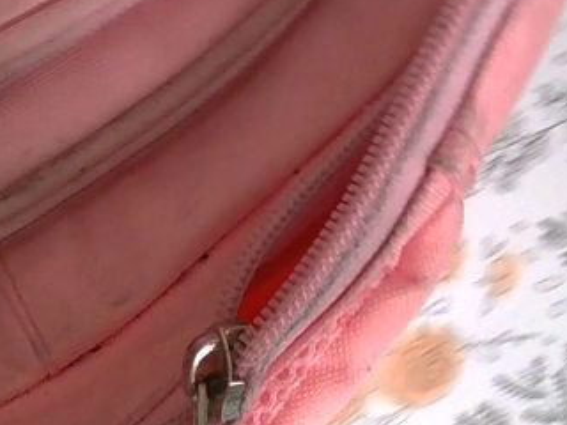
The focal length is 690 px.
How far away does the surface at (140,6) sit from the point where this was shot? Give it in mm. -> About 155 millimeters
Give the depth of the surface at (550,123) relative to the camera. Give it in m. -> About 0.237 meters
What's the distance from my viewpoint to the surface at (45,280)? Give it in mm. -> About 150 millimeters
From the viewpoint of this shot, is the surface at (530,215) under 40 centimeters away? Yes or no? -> Yes
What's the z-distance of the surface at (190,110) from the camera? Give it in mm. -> About 160 millimeters
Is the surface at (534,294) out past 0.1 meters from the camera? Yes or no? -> Yes
